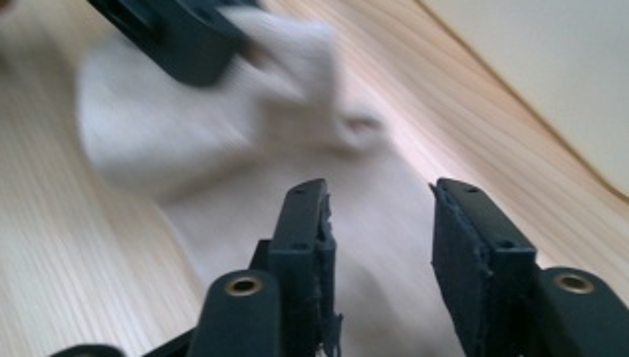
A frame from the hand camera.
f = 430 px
1. The spot at [290, 217] is how far from the cloth at pixel [223, 133] (centimetres)?
It's about 4.8 cm.
2. Estimate the camera's range to the cloth at pixel [223, 133]. Answer in centimetres.
Roughly 12.2 cm from the viewpoint.
3. distance from the spot at [320, 10] to the spot at [604, 201] (centimetres)?
~15.8 cm
4. Could you estimate how far the spot at [44, 175] is from the camera (centimetres)?
The depth is 17.3 cm.
5. Can you measure the spot at [102, 76] to the spot at [241, 94] (centimetres)?
The distance is about 3.9 cm.
6. Are the camera and the spot at [290, 217] separated by more than 20 cm? (Y/N)
N
7. Tell me the distance from the viewpoint to the spot at [102, 76]. Answer in centimetres.
12.2 cm from the camera.
8. distance from camera to the spot at [185, 141] (centimetres)?
The camera is 12.1 cm from the spot at [185, 141].
